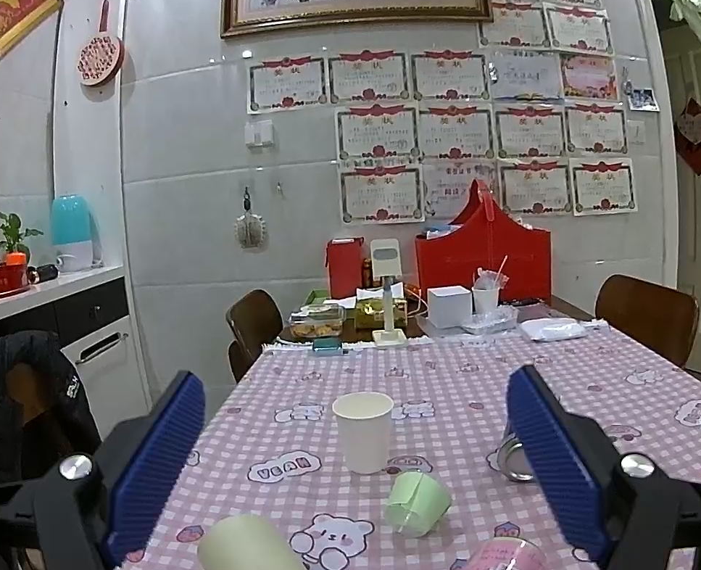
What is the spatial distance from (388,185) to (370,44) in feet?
1.643

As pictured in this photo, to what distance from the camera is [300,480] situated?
510 millimetres

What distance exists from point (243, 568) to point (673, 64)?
2848mm

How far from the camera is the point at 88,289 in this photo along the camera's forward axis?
4.344 ft

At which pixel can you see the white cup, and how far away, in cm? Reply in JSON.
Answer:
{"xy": [363, 432], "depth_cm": 50.1}

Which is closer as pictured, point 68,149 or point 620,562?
point 620,562

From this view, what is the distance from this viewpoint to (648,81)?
4.337ft

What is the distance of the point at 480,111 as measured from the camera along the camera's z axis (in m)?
1.396

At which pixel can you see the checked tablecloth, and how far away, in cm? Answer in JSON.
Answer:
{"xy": [423, 373], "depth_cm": 83.1}

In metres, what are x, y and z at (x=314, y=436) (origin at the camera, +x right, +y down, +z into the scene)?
(-0.052, 0.220, 0.622)

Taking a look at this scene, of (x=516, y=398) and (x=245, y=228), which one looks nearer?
(x=516, y=398)

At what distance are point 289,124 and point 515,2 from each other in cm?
95.1

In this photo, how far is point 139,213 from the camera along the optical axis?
1529 mm

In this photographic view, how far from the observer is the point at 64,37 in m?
1.374

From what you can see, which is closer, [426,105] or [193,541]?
[193,541]

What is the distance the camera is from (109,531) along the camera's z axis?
0.066 meters

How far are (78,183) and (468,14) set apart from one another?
1.592 m

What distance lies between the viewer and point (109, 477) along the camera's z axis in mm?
76

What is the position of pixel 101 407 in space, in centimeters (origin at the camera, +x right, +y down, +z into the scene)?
(-84.9, 43.1, 132.4)
